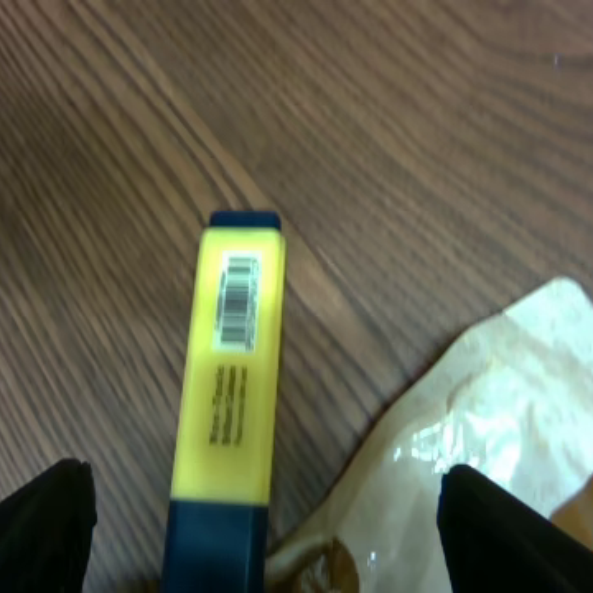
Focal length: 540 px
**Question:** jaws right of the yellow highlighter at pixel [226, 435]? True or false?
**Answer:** True.

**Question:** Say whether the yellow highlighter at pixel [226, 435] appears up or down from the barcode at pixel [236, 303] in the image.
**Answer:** down

